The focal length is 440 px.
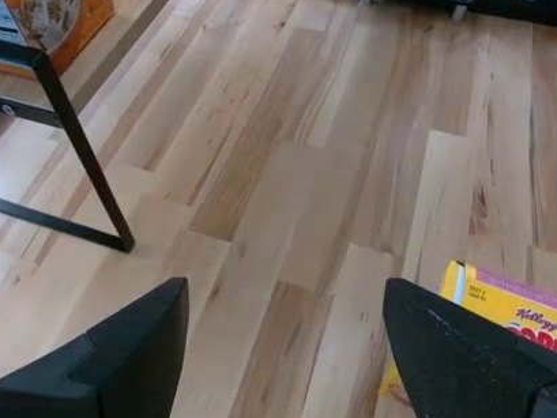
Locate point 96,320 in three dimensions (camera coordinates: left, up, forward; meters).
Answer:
(0.133, -0.081, 0.311)

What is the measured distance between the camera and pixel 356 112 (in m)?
0.44

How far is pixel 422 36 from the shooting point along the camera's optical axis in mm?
511

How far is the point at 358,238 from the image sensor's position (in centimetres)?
35.8

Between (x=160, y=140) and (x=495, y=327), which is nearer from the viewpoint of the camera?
(x=495, y=327)

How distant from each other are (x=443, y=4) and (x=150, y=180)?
0.39m

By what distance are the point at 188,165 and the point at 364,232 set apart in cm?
16.4

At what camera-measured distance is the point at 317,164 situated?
1.314 feet

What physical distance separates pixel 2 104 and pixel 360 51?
1.225 ft

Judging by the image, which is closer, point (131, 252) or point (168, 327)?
point (168, 327)

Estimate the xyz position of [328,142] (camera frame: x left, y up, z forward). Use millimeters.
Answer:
(-46, 62, 416)

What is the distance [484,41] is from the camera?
50.8cm

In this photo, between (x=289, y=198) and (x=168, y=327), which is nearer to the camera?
(x=168, y=327)

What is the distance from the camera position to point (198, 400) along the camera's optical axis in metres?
0.28

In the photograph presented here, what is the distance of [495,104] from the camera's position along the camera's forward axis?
1.480 ft

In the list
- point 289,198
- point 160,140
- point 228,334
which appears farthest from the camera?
point 160,140

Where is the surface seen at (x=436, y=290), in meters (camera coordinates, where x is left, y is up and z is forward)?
(-0.117, -0.061, 0.334)

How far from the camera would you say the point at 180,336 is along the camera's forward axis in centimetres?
9.3

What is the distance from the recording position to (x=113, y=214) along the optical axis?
304 mm

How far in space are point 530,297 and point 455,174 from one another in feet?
0.72

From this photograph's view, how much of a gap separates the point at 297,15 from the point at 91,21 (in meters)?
0.33

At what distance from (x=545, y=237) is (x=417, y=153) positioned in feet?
0.41

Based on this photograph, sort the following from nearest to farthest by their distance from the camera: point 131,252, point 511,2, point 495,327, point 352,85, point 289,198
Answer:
point 495,327, point 131,252, point 289,198, point 352,85, point 511,2
